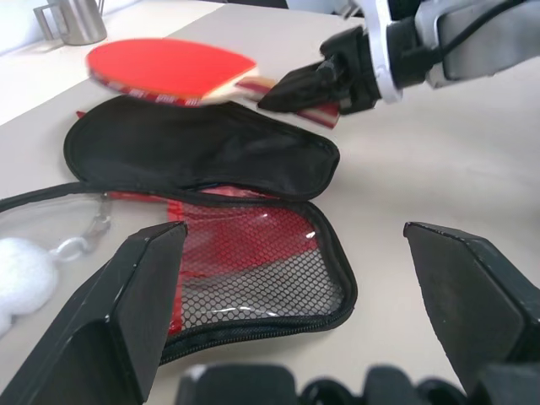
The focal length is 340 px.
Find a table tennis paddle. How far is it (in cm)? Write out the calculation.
Location: (171, 83)
Edges: (87, 58), (271, 87)
Size in pixels = sqrt((271 - 87)**2 + (87 - 58)**2) = 186 px
True size ~ 16.2 cm
Depth = focal length * true size / size in pixels = 340 * 16.2 / 186 = 29.6 cm
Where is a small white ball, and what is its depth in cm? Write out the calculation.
Location: (29, 273)
Edges: (29, 240), (29, 313)
Size in pixels = 313 - 240 = 73 px
True size ~ 4.6 cm
Depth = focal length * true size / size in pixels = 340 * 4.6 / 73 = 21.4 cm
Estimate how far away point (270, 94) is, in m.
0.28
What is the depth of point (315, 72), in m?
0.25
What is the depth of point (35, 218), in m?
0.27
